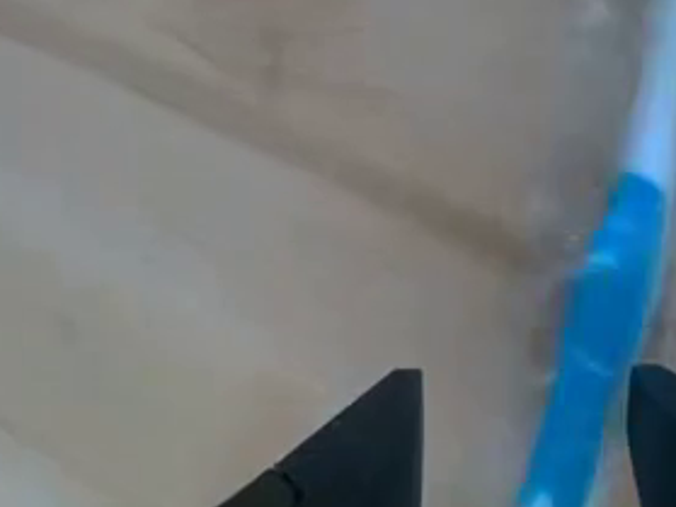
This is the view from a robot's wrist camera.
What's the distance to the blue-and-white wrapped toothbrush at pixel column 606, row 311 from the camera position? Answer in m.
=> 0.115
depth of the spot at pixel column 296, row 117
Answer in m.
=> 0.136
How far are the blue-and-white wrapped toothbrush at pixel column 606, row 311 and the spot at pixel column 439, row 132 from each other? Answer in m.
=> 0.039
